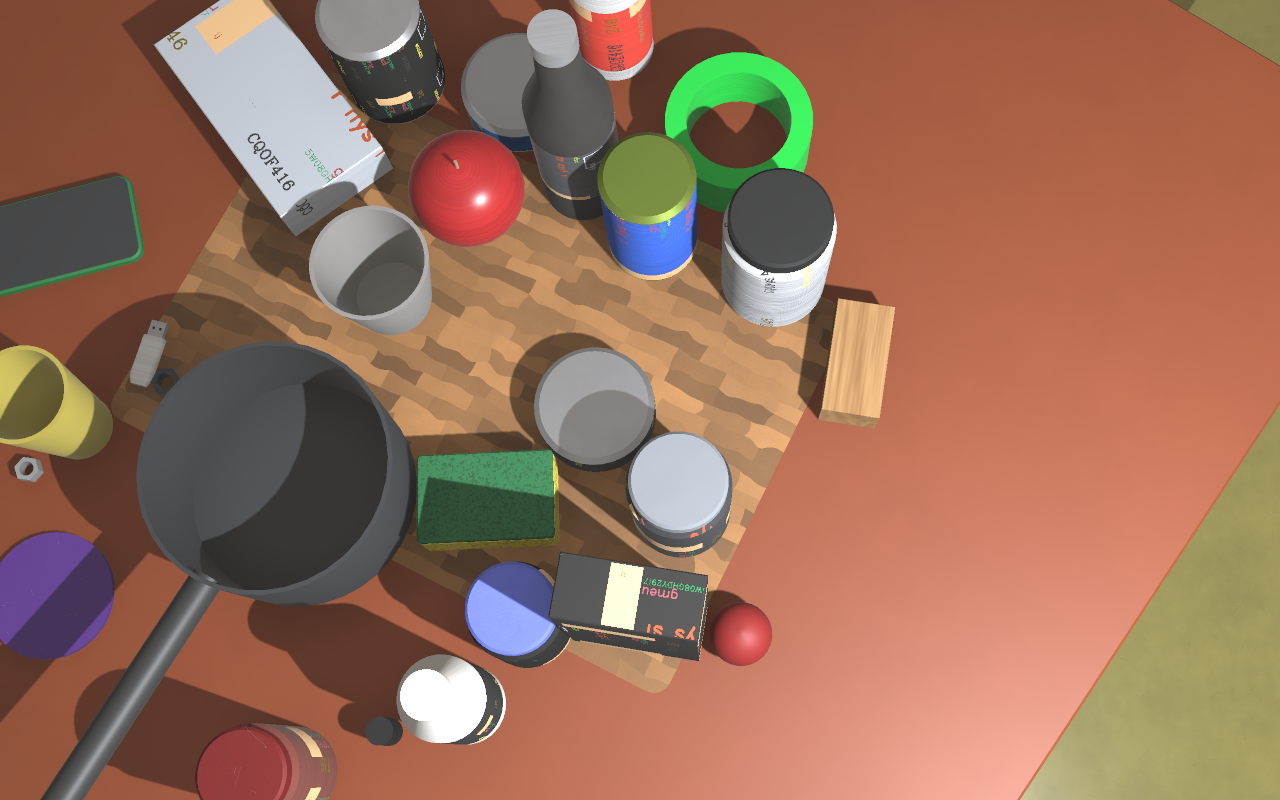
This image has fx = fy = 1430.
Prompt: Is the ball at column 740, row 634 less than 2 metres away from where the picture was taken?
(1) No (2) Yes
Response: 2

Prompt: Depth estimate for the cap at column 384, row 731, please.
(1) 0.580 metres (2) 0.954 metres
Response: 2

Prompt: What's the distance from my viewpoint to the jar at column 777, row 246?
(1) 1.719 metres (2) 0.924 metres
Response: 2

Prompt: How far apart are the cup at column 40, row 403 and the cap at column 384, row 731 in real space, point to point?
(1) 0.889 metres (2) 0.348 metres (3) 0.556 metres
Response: 2

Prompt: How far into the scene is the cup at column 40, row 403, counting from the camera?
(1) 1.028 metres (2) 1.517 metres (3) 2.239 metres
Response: 1

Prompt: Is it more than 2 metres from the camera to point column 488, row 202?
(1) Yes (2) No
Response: 2

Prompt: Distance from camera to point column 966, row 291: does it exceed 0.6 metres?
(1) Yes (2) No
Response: 1

